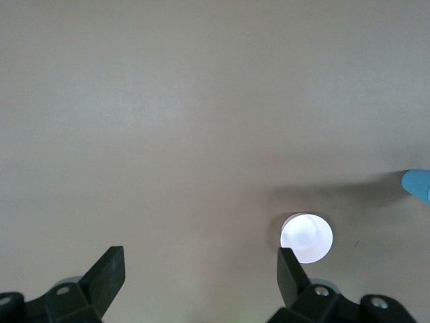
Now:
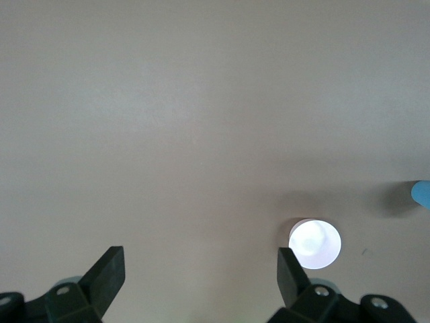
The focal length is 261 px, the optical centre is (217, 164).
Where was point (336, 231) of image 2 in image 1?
[328, 224]
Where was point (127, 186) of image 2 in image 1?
[117, 187]
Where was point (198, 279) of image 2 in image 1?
[192, 278]
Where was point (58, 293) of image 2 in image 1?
on the gripper
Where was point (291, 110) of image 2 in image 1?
[278, 105]
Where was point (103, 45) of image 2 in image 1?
[86, 45]
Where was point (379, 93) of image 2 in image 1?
[366, 84]
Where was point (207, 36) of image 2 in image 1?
[191, 33]
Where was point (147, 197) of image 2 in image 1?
[137, 197]
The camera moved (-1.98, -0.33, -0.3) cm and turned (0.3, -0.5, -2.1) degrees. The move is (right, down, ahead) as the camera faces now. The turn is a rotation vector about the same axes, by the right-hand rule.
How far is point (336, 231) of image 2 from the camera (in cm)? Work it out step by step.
Match in image 1: (328, 224)
Lens distortion: small
With the camera's turn undone = (328, 224) rotated by (-0.3, 0.5, 2.1) degrees = (329, 230)
Disparity in x = 329 - 336 = -7 px, too small to triangulate
Depth by eye ~ 63.1 cm
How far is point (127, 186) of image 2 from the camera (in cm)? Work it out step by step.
Match in image 1: (117, 187)
Lens distortion: small
With the camera's turn undone = (117, 187) rotated by (-0.3, 0.5, 2.1) degrees = (119, 185)
Disparity in x = 119 - 127 = -8 px, too small to triangulate
Depth by eye ~ 63.7 cm
